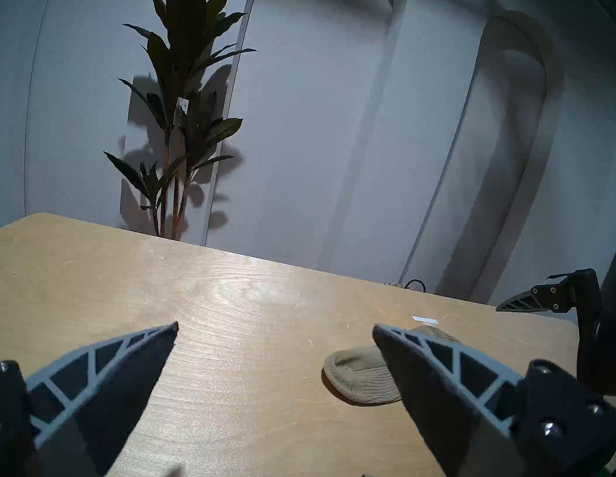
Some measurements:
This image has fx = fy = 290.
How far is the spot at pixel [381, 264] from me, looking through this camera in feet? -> It's roughly 6.1 feet from the lens.
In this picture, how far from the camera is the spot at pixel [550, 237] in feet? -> That's 6.5 feet.
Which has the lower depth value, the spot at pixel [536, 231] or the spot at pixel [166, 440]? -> The nearer one is the spot at pixel [166, 440].
